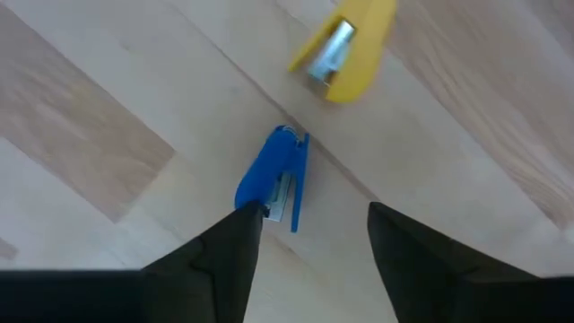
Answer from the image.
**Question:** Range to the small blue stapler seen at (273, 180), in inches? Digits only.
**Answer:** 4.4

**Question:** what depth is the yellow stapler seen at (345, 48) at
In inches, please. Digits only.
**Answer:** 3.8

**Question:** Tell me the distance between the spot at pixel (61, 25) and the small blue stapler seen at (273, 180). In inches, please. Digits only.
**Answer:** 4.0

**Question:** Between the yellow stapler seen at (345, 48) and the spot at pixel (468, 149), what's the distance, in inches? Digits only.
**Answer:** 2.7

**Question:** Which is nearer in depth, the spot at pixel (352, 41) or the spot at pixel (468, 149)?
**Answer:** spot at pixel (352, 41)

